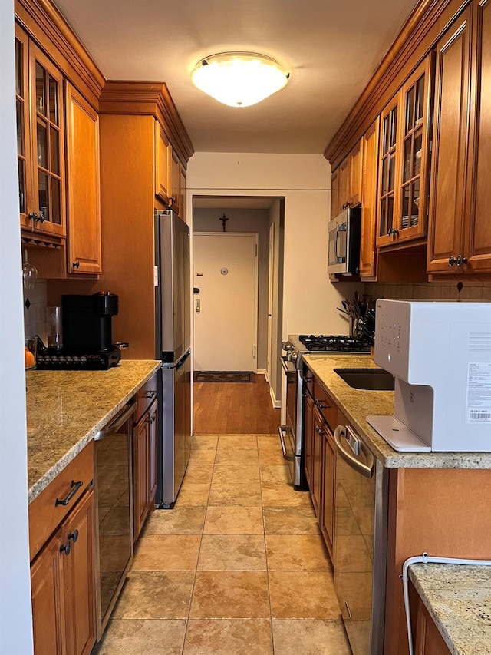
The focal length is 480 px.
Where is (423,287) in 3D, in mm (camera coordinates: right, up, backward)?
(1010, 227, -2736)

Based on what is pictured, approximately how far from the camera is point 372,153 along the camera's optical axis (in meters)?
2.80

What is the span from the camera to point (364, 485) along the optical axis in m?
1.51

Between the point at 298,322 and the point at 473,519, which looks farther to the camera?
the point at 298,322

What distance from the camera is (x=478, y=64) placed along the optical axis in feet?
4.99

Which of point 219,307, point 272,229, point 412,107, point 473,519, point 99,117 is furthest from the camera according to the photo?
point 219,307

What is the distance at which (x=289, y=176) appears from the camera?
159 inches

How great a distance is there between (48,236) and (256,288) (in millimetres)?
4753

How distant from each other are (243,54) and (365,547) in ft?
7.11

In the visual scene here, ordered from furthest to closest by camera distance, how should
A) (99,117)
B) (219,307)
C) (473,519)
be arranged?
(219,307), (99,117), (473,519)

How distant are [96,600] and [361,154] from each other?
2.73 metres

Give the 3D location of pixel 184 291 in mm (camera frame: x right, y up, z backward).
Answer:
(-412, 244, -3252)

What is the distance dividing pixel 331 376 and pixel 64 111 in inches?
70.0

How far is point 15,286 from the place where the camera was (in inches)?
30.8

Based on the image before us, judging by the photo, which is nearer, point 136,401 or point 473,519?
point 473,519

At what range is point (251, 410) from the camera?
5.04m

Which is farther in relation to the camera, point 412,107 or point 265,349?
point 265,349

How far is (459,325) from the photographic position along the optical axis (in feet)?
4.07

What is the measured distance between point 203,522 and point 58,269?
1595 millimetres

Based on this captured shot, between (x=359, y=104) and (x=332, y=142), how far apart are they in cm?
80

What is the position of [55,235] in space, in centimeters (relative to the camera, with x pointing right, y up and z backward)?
(-85, 41, -215)

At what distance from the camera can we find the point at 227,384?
6.15 metres

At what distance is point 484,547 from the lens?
1284mm
